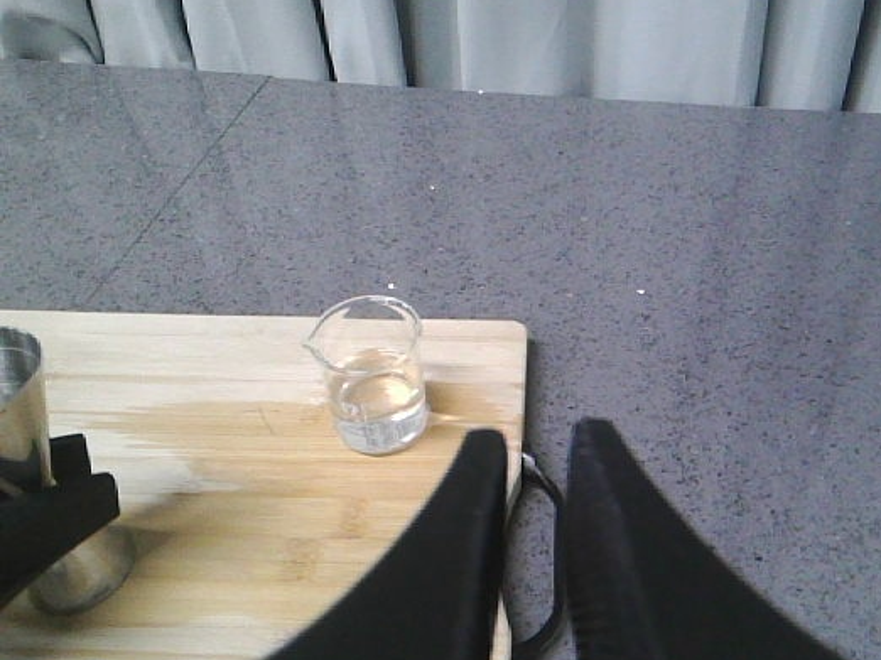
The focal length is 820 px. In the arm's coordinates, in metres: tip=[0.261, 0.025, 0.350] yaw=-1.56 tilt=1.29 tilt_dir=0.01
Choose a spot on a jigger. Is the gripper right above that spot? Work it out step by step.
Jigger: pixel (95, 568)
Spot straight below the gripper: below the picture
Error right in the picture ≈ -0.188 m
Error up in the picture ≈ 0.123 m
Picture right, in the arm's axes = (cos(yaw), sin(yaw)) = (cos(-1.56), sin(-1.56)) = (0.011, -1.000)
Picture up, in the arm's axes = (-sin(yaw), cos(yaw)) = (1.000, 0.011)
Move = error right × picture right + error up × picture up = -0.188 × (0.011, -1.000) + 0.123 × (1.000, 0.011) = (0.121, 0.189) m
Goal = tip + move = (0.261, 0.025) + (0.121, 0.189) = (0.382, 0.214) m
Length of the move = √(0.121² + 0.189²) = 0.224 m
Lined up (within 0.02 m)? 0.224 ≥ 0.02, so no
